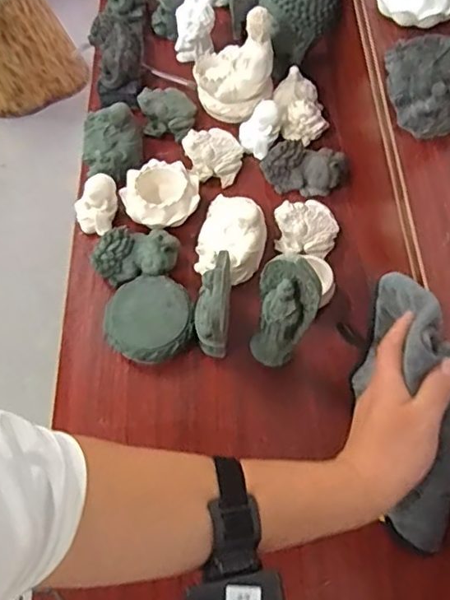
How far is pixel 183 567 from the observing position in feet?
1.427

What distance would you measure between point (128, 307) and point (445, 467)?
415 millimetres

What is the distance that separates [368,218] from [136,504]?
0.537 metres

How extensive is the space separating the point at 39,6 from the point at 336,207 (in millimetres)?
1561

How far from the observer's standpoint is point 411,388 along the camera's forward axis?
0.501 metres

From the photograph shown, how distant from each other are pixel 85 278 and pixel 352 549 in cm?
46.8

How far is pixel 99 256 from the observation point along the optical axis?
0.775m

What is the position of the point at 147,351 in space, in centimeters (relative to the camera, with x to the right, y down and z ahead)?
(-9.5, 6.3, 71.8)

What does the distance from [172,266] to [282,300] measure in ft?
0.644

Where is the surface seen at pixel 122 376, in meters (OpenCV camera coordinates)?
(-0.129, 0.096, 0.740)

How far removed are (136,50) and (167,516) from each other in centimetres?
77.6

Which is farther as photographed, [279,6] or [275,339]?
[279,6]

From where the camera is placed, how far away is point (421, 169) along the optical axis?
66.4cm

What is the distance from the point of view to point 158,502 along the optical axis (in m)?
0.438

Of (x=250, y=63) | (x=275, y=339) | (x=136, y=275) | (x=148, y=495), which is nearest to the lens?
(x=148, y=495)

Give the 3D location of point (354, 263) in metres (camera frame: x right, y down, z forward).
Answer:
(0.174, -0.049, 0.802)

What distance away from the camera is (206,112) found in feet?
3.086

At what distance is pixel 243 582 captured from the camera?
42.3cm

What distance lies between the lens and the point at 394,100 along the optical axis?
0.686 metres

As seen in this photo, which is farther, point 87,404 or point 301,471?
point 87,404

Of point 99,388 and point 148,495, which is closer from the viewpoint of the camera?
point 148,495

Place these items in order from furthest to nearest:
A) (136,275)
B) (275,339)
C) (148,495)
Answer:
(136,275) > (275,339) > (148,495)

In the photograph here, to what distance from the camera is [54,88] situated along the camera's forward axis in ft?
7.049
